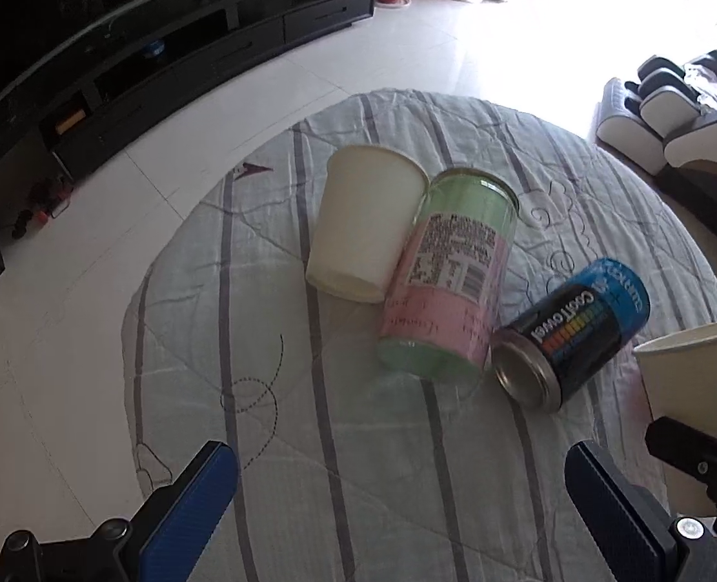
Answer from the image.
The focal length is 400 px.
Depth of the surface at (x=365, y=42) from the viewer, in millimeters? 1615 mm
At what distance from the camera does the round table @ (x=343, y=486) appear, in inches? 8.7 in
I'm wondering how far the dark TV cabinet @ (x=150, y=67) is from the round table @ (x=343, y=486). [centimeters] 154.2 cm
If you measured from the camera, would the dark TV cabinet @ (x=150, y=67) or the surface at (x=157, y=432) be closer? the surface at (x=157, y=432)
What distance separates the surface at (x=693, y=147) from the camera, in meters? 1.060 m
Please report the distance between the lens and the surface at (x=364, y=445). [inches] 9.2 in
